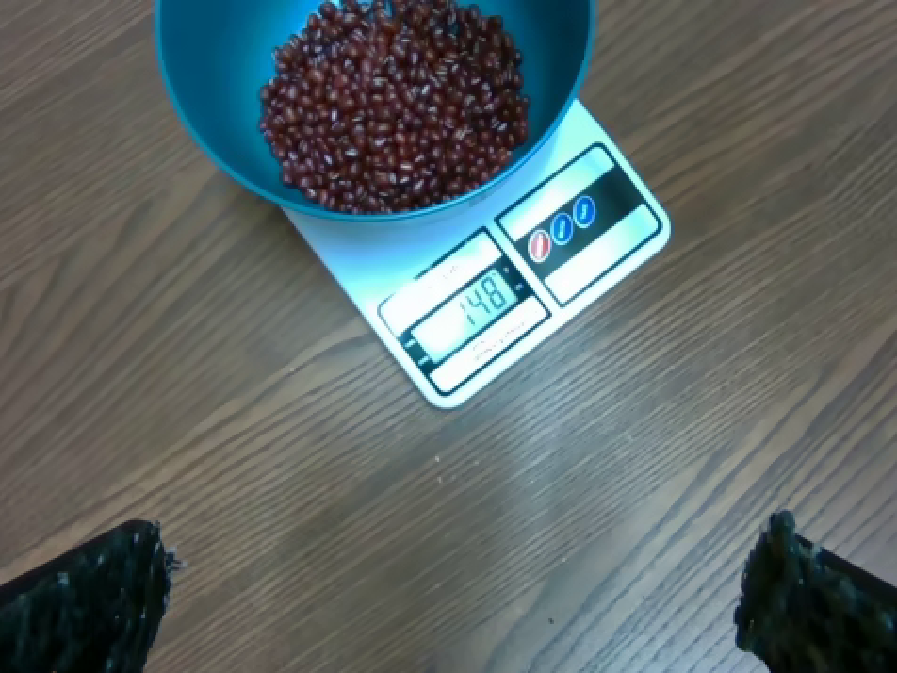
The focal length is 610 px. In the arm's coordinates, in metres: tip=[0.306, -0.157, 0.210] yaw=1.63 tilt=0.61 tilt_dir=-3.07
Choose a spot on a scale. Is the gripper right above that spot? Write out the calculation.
Scale: pixel (607, 238)
Where the gripper would land: (465, 472)
Offset right in the image ≈ 0.070 m
Offset up in the image ≈ 0.117 m
Image right, in the arm's axes = (cos(yaw), sin(yaw)) = (cos(1.63), sin(1.63)) = (-0.059, 0.998)
Image up, in the arm's axes = (-sin(yaw), cos(yaw)) = (-0.998, -0.059)
Move = offset right × image right + offset up × image up = 0.070 × (-0.059, 0.998) + 0.117 × (-0.998, -0.059) = (-0.121, 0.063) m
New position = tip + move = (0.306, -0.157) + (-0.121, 0.063) = (0.185, -0.094) m
Length of the move = √((-0.121)² + 0.063²) = 0.136 m
Lined up (within 0.02 m)? 0.136 ≥ 0.02, so no
